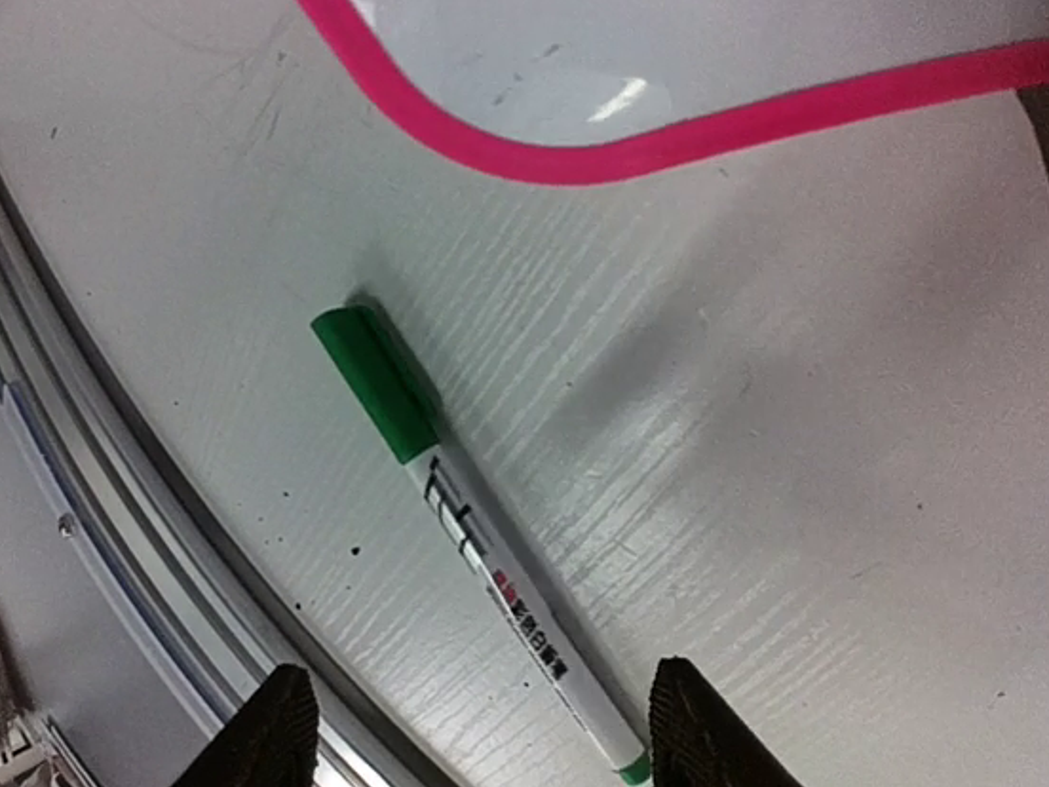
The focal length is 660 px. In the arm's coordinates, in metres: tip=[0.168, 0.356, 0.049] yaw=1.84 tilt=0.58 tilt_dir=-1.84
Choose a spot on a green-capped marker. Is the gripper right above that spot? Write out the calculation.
Green-capped marker: pixel (470, 552)
Where the gripper would land: (614, 552)
Offset right in the image ≈ -0.033 m
Offset up in the image ≈ -0.004 m
Image right, in the arm's axes = (cos(yaw), sin(yaw)) = (cos(1.84), sin(1.84)) = (-0.266, 0.964)
Image up, in the arm's axes = (-sin(yaw), cos(yaw)) = (-0.964, -0.266)
Move = offset right · image right + offset up · image up = -0.033 · (-0.266, 0.964) + (-0.004) · (-0.964, -0.266) = (0.013, -0.031) m
New position = tip + move = (0.168, 0.356) + (0.013, -0.031) = (0.181, 0.325) m
Length of the move = √(0.013² + (-0.031)²) = 0.034 m
Lined up (within 0.02 m)? 0.034 ≥ 0.02, so no
